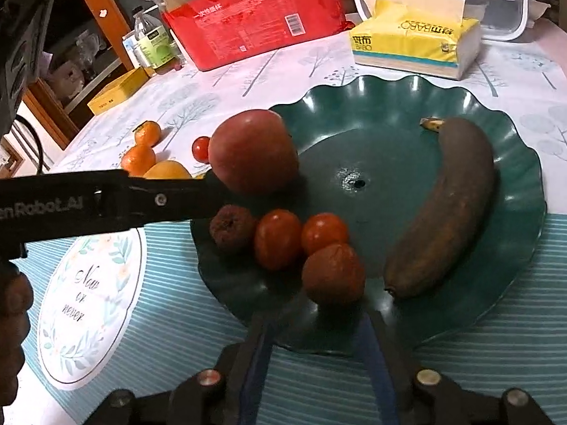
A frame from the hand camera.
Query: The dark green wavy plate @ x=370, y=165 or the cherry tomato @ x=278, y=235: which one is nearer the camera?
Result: It looks like the cherry tomato is nearer.
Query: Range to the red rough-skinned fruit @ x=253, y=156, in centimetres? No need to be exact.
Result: Somewhere near 18 cm.
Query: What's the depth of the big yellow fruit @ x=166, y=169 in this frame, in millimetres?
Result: About 229 mm from the camera.
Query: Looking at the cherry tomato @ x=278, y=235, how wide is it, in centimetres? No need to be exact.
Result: 3 cm or so.
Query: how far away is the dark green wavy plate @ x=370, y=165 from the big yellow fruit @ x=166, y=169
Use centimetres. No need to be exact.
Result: Roughly 16 cm.
